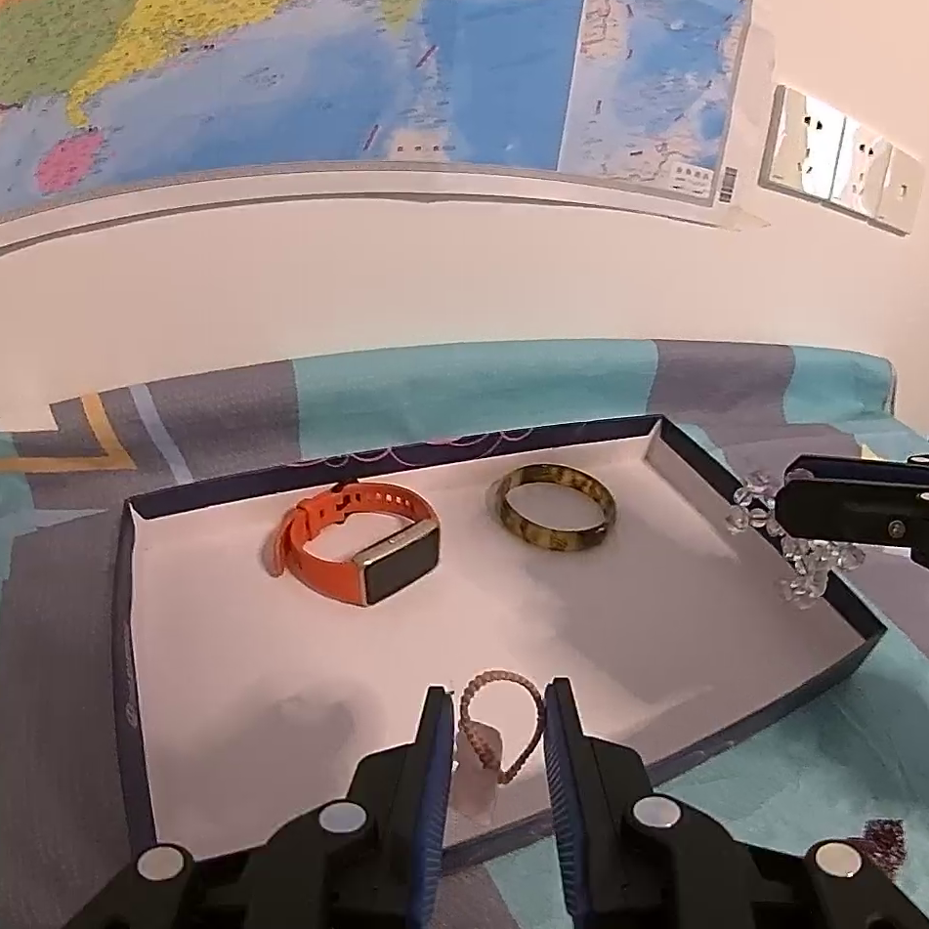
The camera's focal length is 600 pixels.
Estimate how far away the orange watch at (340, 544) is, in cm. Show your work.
Actual size ≈ 7.1 cm
Opposite edges: (274, 544), (439, 544)
Size in pixels = 439 - 274 = 165 px
Distance = focal length × actual size / size in pixels = 600 × 7.1 / 165 = 25.8 cm
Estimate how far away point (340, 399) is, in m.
0.33
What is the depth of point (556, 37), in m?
0.25
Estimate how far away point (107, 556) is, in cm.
24.1
